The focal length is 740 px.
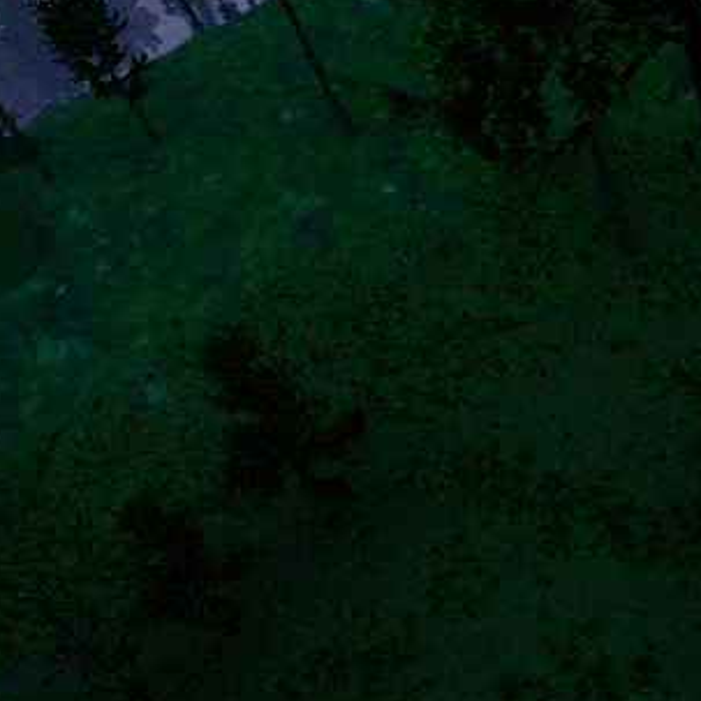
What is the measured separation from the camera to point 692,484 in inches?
869

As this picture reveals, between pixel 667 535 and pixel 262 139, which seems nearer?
pixel 667 535

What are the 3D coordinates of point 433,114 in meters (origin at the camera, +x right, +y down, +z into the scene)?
(1.34, -3.76, 11.40)

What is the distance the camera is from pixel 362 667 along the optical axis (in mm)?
22580

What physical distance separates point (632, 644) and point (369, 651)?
7674mm

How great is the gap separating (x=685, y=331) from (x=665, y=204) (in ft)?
26.0

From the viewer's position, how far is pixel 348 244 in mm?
40016

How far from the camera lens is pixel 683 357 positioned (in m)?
25.2

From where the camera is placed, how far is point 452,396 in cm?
3062

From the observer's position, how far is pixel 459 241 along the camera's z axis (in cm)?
3664

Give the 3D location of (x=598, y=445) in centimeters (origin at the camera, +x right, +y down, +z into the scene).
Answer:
(861, 325, 2498)

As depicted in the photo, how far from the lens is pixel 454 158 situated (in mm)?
40898

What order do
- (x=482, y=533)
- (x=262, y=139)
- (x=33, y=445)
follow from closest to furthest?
(x=482, y=533)
(x=33, y=445)
(x=262, y=139)

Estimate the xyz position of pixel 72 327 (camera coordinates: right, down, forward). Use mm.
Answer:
(-14456, -1455, 42273)

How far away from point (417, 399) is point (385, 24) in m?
33.1

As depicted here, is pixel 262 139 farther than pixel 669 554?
Yes

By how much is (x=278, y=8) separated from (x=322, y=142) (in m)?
21.1

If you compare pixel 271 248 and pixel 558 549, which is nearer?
pixel 558 549

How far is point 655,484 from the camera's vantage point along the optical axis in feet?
74.5

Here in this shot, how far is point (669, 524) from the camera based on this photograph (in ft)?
70.2

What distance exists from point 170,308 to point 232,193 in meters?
8.83

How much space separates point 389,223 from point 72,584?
71.7 ft

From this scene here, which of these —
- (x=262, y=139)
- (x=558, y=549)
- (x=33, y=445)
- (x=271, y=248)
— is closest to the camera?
(x=558, y=549)
